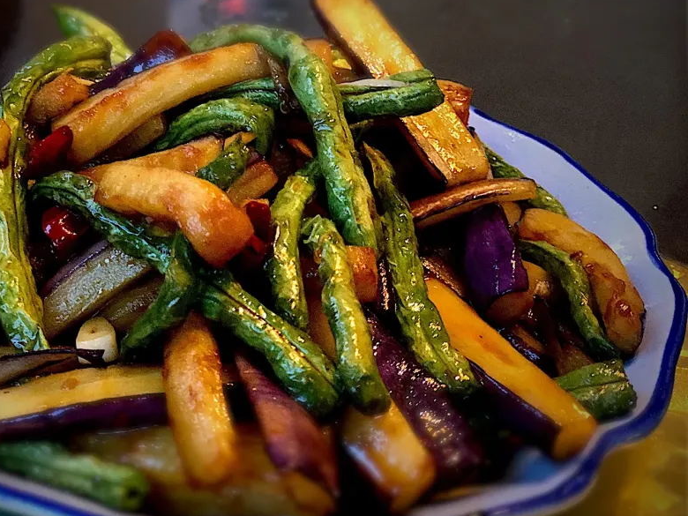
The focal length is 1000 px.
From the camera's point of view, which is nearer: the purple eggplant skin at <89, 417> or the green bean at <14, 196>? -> The purple eggplant skin.
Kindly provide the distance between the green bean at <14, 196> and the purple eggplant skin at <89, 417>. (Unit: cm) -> 6.9 centimetres.
